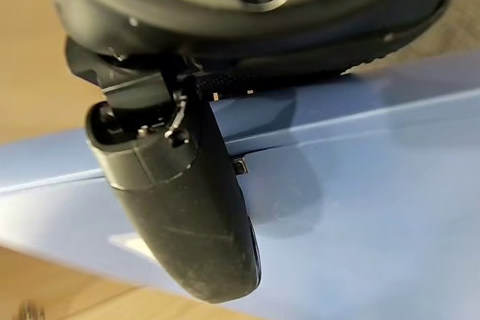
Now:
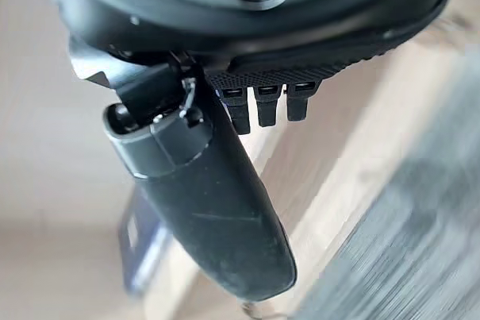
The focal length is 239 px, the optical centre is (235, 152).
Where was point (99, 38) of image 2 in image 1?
on the gripper
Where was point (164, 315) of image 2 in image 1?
hidden
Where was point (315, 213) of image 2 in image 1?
hidden
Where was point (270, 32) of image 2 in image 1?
on the gripper
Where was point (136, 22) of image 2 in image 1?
on the gripper
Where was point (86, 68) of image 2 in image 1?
on the gripper
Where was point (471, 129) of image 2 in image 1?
hidden
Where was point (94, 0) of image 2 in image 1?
on the gripper
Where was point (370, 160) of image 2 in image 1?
hidden
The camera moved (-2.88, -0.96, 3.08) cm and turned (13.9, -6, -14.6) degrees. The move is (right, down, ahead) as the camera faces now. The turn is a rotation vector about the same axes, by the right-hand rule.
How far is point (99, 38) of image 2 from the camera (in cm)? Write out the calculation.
Match in image 1: it moves with the camera, so can't triangulate
Estimated depth: about 5.1 cm
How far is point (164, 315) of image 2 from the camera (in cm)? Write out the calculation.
Match in image 1: hidden, so can't triangulate
Estimated depth: about 45.8 cm
